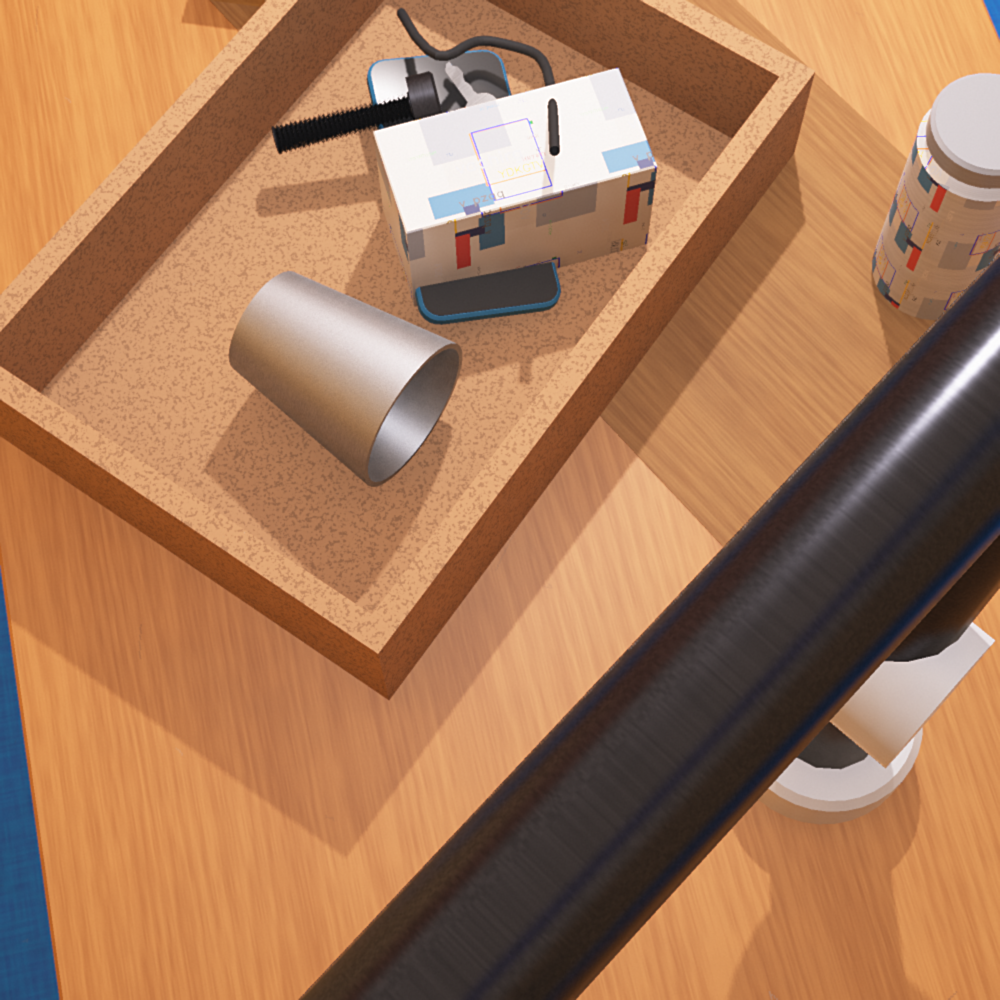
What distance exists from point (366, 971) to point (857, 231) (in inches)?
24.64

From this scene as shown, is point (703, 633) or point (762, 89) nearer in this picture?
point (703, 633)

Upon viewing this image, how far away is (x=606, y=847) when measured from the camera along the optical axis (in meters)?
0.445

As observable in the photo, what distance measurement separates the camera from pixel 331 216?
3.180 ft

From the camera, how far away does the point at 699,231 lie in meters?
0.889

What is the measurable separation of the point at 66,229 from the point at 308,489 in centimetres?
17.6

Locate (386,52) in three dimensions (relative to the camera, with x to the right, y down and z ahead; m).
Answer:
(-0.064, -0.253, 1.010)

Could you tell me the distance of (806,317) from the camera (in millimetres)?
947

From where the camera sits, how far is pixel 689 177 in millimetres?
977

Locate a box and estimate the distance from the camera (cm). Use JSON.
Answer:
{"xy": [512, 185], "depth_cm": 88.7}

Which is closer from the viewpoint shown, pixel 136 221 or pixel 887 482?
pixel 887 482

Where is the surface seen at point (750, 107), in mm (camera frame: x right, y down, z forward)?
(134, -209, 952)

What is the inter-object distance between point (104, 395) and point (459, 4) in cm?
30.8

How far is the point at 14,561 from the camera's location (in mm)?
898

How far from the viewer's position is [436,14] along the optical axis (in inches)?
40.16

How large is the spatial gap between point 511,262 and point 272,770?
0.951ft

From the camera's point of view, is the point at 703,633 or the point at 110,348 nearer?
the point at 703,633

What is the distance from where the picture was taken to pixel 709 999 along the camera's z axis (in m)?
0.813

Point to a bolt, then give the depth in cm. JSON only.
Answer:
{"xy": [382, 113], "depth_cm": 94.3}
